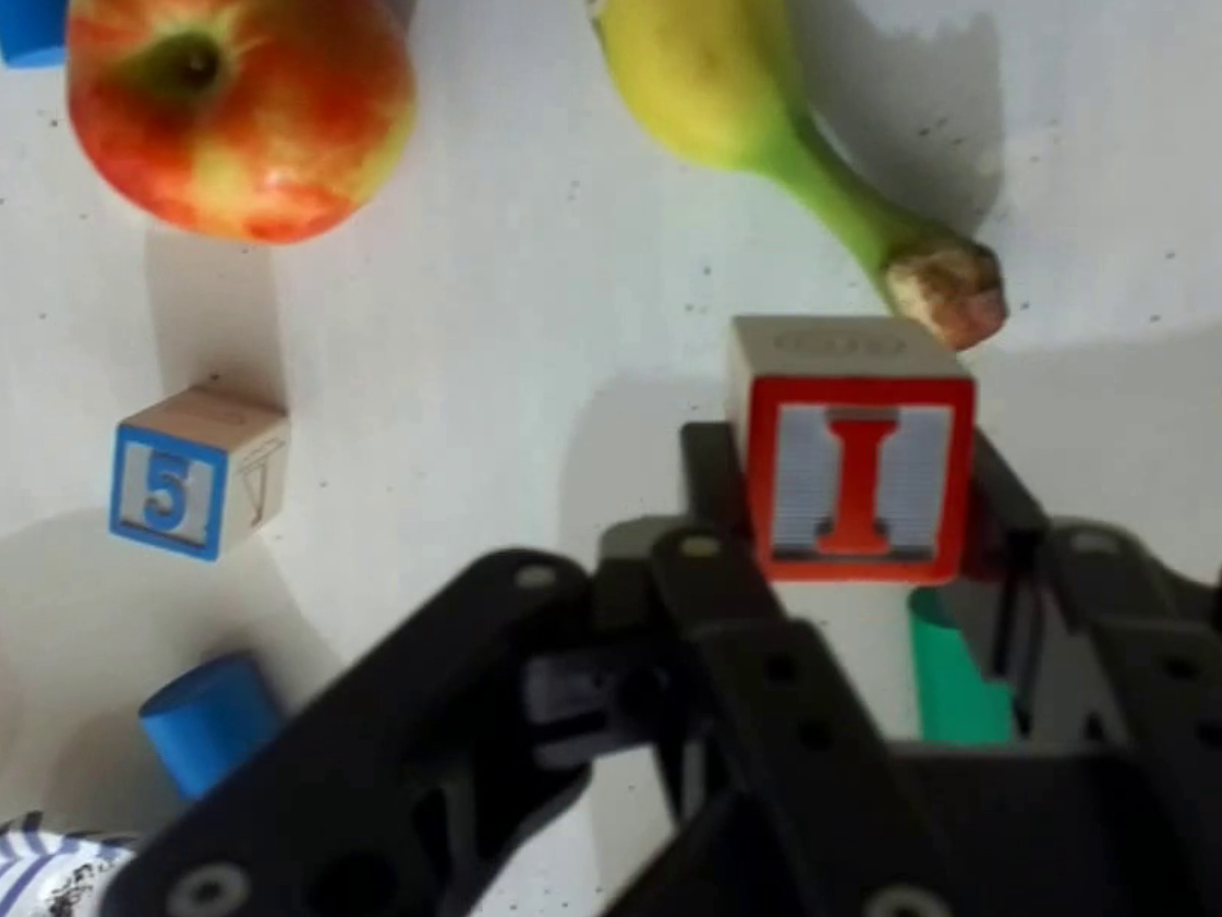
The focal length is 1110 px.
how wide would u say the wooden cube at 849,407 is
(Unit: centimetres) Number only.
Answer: 3.2
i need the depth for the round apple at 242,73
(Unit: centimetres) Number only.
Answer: 20.9
